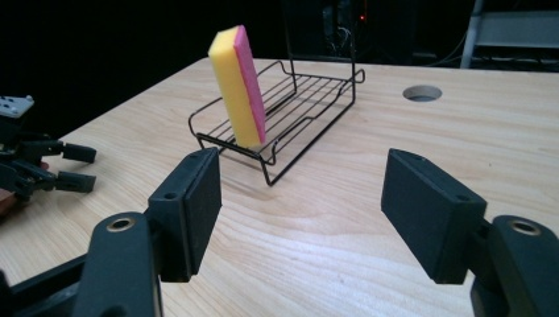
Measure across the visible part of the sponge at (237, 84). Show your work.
Actual size: about 12.0 cm
Edge pixels: (224, 30), (252, 145)
Size in the image = sqrt((252 - 224)^2 + (145 - 30)^2) = 118 px
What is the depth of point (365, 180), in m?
0.291
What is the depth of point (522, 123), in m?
0.309
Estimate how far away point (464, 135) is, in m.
0.314
